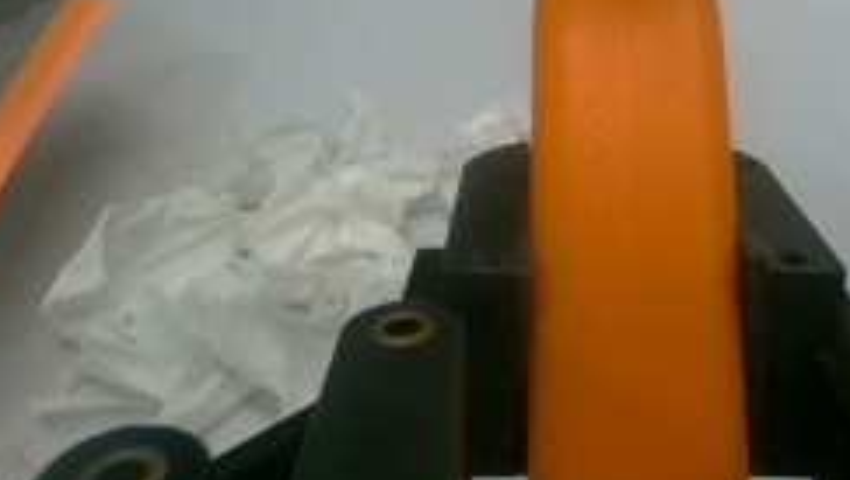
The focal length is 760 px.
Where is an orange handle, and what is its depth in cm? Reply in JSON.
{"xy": [638, 450], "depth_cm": 7.4}
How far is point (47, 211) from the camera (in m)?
0.319
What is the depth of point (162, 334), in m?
0.231
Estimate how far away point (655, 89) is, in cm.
8.8
